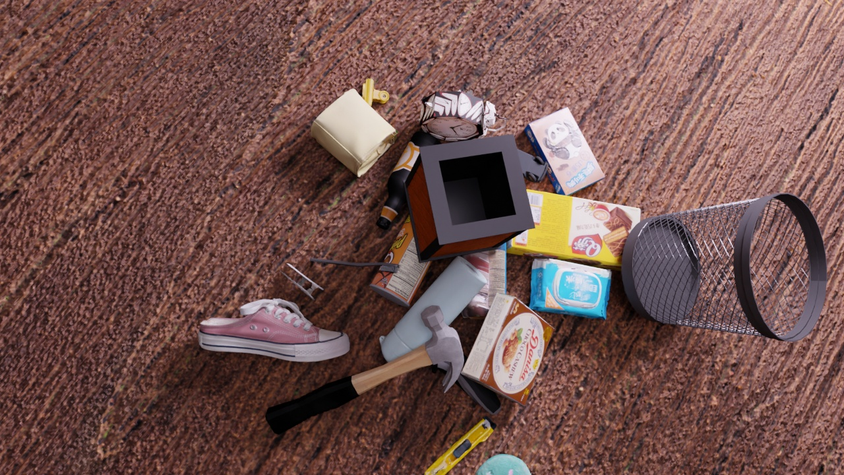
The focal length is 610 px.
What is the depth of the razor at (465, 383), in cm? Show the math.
Edge pixels: (435, 366), (498, 412)
Actual size across the view: about 13.0 cm
Size in the image = sqrt((498 - 435)^2 + (412 - 366)^2) = 78 px
Distance from the camera = focal length * actual size / size in the image = 610 * 13.0 / 78 = 101.7 cm
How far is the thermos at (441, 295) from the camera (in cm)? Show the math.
Edge pixels: (474, 267), (386, 361)
Actual size across the view: about 21.0 cm
Size in the image = sqrt((474 - 386)^2 + (361 - 267)^2) = 129 px
Distance from the camera = focal length * actual size / size in the image = 610 * 21.0 / 129 = 99.3 cm
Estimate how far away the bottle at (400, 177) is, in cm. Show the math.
Edge pixels: (428, 133), (377, 226)
Actual size across the view: about 18.5 cm
Size in the image = sqrt((428 - 377)^2 + (226 - 133)^2) = 106 px
Distance from the camera = focal length * actual size / size in the image = 610 * 18.5 / 106 = 106.5 cm
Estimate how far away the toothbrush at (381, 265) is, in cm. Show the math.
Edge pixels: (311, 258), (399, 268)
Actual size across the view: about 14.7 cm
Size in the image = sqrt((399 - 311)^2 + (268 - 258)^2) = 89 px
Distance from the camera = focal length * actual size / size in the image = 610 * 14.7 / 89 = 100.8 cm
